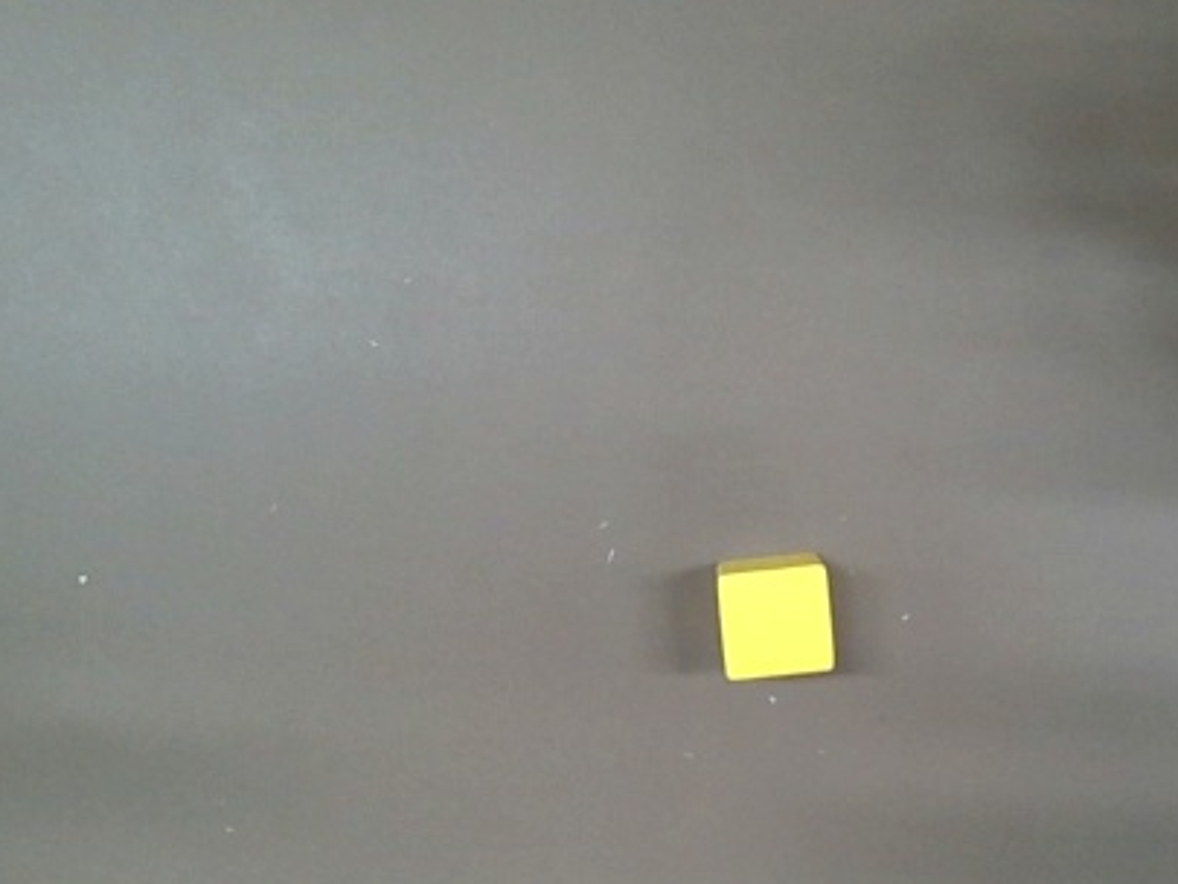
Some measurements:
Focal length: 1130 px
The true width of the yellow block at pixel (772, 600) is 0.048m.
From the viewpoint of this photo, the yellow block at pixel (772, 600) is 0.508m away.
